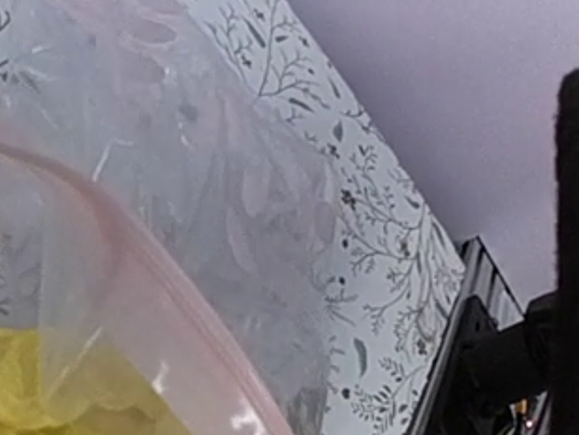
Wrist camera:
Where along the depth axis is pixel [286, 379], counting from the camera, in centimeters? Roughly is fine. approx. 35 cm
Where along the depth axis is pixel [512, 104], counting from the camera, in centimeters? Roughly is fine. approx. 62 cm
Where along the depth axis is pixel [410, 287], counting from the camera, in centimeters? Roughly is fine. approx. 52 cm
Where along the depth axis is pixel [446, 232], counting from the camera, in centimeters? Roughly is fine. approx. 64 cm
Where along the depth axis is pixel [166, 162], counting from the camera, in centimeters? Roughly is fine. approx. 34 cm
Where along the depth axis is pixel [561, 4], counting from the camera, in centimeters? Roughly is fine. approx. 57 cm
